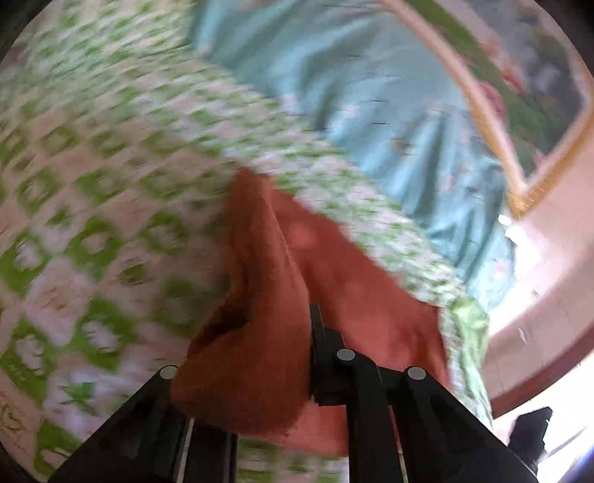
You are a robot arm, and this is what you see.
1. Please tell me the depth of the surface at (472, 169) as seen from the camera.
about 442 mm
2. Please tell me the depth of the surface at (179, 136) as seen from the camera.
about 237 mm
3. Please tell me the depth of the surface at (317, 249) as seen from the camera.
about 276 mm
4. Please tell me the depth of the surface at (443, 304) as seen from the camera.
about 539 mm
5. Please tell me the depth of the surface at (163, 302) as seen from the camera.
about 139 mm
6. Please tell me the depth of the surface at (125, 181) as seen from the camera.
about 163 mm
